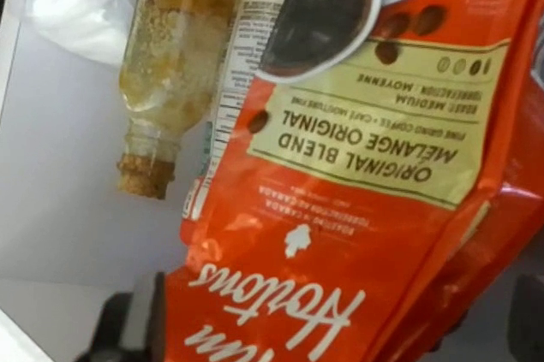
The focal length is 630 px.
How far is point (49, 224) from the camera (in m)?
0.430
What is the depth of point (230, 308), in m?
0.225
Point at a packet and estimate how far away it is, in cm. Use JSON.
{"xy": [453, 56], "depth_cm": 19.2}
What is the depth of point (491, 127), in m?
0.180
